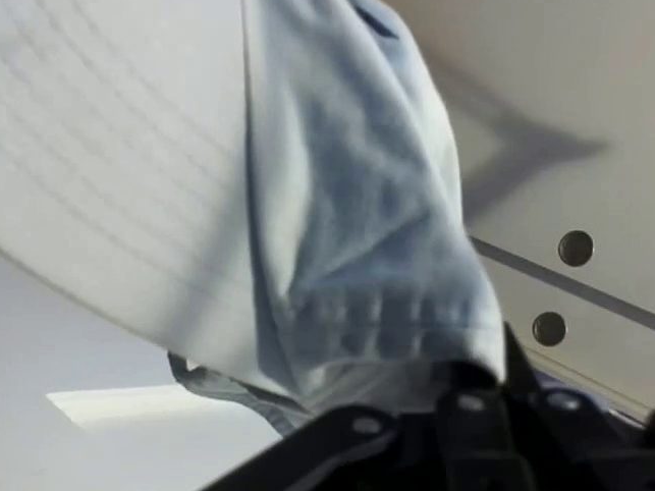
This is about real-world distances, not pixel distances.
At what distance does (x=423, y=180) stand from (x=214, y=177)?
0.142ft

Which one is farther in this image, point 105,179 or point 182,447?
point 182,447

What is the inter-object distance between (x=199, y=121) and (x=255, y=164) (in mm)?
14

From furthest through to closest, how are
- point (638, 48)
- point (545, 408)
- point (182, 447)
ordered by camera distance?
point (638, 48)
point (182, 447)
point (545, 408)

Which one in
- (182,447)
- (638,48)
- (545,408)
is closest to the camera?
(545,408)

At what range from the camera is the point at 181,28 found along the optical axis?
0.155 m

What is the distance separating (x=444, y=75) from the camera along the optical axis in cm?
137.9

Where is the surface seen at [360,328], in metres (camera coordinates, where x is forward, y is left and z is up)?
(0.152, -0.007, -0.017)

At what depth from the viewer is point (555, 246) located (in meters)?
1.267

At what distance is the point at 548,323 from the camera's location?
50.37 inches

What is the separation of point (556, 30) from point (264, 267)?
1208 mm

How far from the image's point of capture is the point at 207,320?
15.4cm

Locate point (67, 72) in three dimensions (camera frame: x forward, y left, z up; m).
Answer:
(0.143, 0.049, 0.032)

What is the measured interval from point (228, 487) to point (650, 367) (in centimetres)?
119.6

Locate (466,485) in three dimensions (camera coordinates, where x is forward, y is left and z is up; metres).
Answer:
(0.096, -0.018, -0.032)

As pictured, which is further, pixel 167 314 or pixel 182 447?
pixel 182 447

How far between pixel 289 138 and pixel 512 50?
1222 millimetres

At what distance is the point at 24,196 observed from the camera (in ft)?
0.450

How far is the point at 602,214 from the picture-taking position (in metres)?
1.214

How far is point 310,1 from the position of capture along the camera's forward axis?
0.527 ft

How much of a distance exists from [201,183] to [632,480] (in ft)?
0.323

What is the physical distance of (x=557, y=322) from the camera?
49.92 inches

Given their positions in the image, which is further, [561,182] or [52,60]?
[561,182]
